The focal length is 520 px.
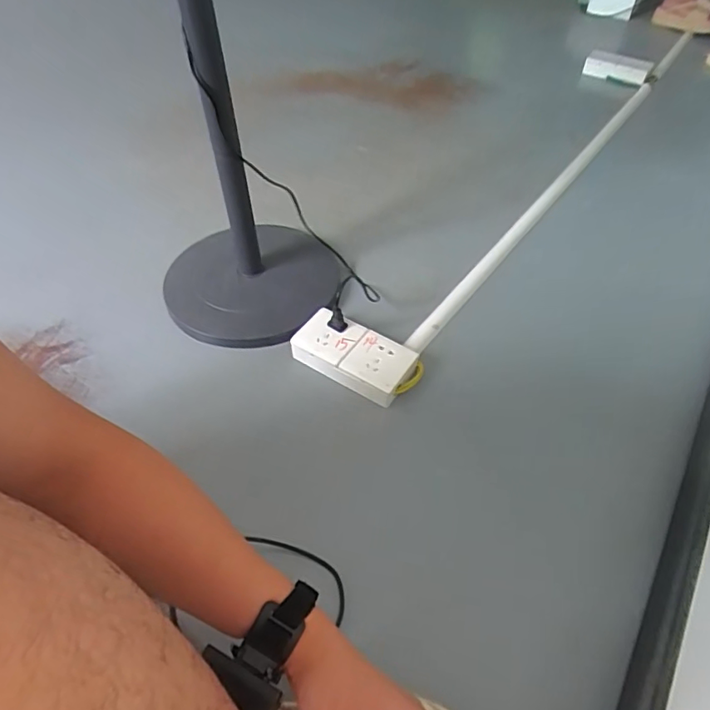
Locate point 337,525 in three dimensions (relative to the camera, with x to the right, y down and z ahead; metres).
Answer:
(-0.025, 0.238, 0.722)

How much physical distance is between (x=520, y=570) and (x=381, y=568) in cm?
18.0

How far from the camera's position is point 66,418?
362 mm

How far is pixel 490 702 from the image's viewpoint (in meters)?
0.593

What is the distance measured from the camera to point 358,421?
2.459 ft

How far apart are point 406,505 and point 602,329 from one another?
0.510 m

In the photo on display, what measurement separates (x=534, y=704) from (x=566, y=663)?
59 millimetres

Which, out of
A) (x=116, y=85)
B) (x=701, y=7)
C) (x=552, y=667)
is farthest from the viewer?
(x=701, y=7)

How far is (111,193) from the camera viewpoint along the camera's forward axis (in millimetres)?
844

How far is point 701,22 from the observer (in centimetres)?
165.7

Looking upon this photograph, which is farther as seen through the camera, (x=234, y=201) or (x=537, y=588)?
(x=234, y=201)

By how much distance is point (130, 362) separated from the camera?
81.4 centimetres

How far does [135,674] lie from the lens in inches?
8.40

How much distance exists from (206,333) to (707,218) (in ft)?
3.371

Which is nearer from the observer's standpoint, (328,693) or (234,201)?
(328,693)

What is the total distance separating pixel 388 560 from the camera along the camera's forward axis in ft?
2.269

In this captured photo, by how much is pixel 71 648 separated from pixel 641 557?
63.9 centimetres

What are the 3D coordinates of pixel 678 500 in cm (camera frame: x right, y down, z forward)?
(39.6, 17.7, 63.5)

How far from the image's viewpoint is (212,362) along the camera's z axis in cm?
81.9

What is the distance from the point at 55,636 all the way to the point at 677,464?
2.370 ft

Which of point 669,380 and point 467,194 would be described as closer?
point 669,380

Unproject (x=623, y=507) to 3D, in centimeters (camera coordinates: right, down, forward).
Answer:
(33.6, 19.1, 65.1)

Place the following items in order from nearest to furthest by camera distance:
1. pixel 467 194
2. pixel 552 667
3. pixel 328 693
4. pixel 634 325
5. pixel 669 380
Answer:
1. pixel 328 693
2. pixel 552 667
3. pixel 669 380
4. pixel 634 325
5. pixel 467 194
